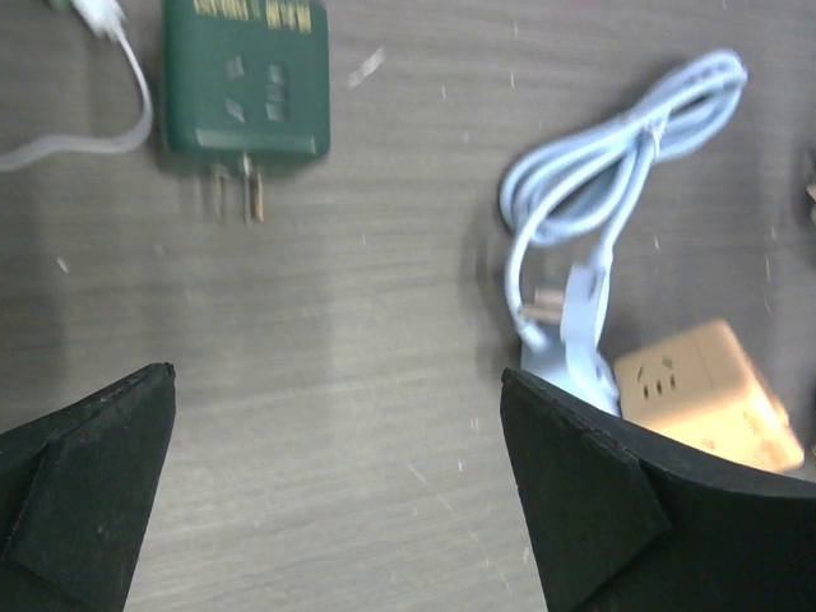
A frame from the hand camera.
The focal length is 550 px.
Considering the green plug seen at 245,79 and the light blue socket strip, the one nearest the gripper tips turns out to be the green plug.
